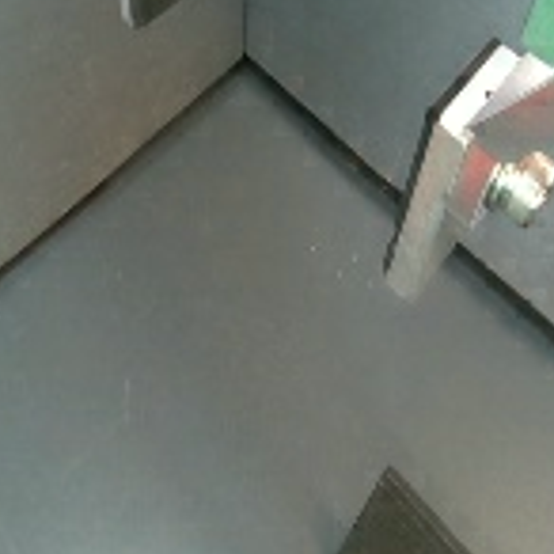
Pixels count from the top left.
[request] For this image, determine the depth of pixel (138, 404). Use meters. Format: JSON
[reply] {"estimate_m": 0.301}
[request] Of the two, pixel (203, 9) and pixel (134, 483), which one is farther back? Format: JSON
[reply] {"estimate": "pixel (203, 9)"}
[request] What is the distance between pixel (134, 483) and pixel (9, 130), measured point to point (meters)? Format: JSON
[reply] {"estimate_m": 0.161}
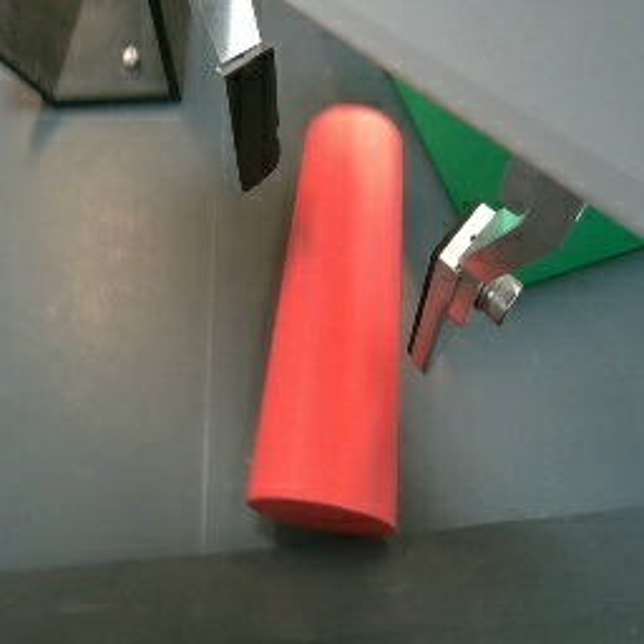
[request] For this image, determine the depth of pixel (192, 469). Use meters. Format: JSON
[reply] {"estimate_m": 0.162}
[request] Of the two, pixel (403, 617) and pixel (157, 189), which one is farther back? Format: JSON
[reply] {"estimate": "pixel (157, 189)"}
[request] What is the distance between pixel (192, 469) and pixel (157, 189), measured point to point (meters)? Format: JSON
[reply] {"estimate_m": 0.126}
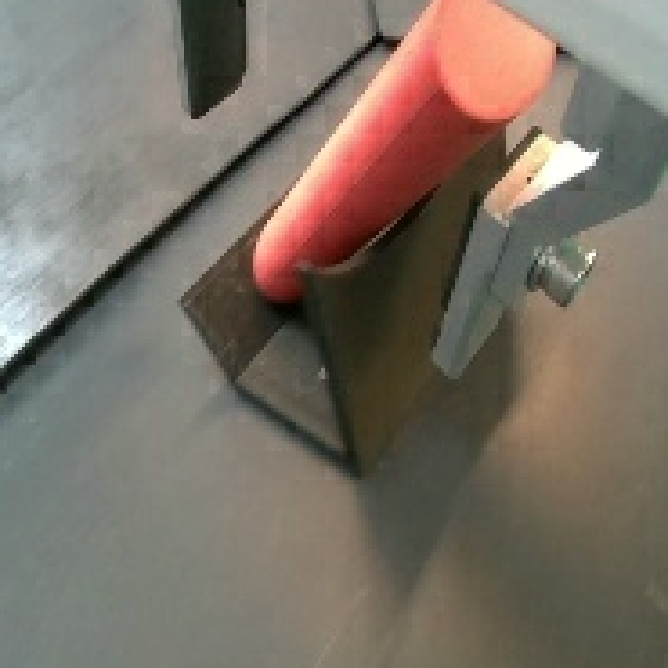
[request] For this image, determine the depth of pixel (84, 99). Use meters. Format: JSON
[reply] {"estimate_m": 0.391}
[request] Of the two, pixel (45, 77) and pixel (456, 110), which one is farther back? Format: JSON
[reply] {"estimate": "pixel (45, 77)"}
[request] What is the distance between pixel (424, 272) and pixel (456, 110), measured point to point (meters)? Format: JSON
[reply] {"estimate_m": 0.077}
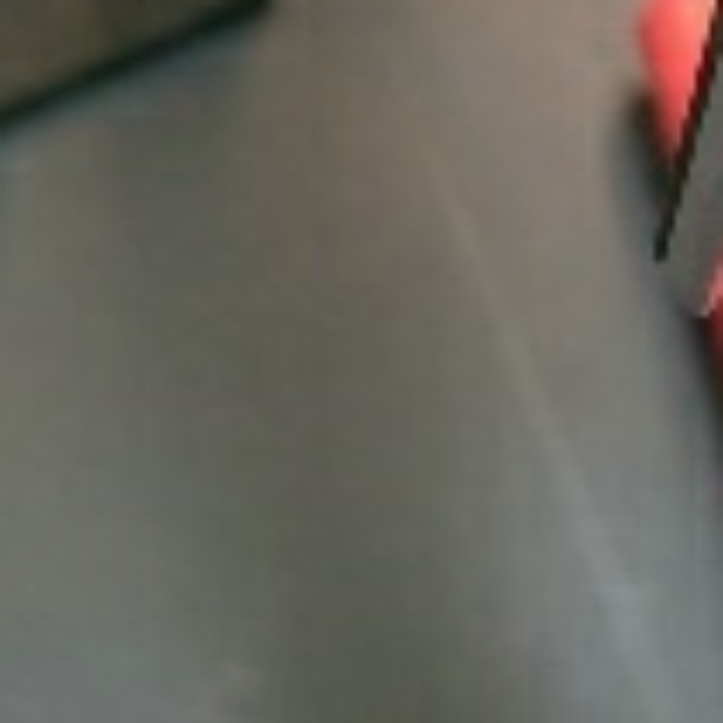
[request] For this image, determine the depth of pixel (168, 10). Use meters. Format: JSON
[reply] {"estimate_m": 0.271}
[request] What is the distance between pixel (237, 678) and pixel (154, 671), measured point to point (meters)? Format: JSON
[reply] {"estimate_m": 0.017}
